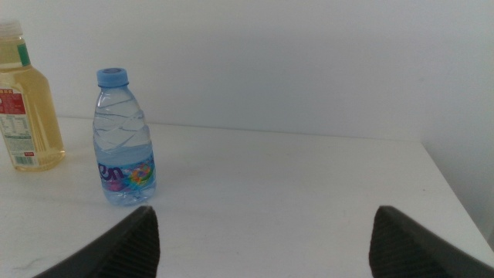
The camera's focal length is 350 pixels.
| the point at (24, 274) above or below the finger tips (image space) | below |
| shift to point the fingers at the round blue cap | left by 15.4 cm, up by 0.6 cm |
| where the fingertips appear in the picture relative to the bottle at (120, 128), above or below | below |
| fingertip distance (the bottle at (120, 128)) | 31.6 cm |
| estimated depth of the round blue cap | 38.2 cm |
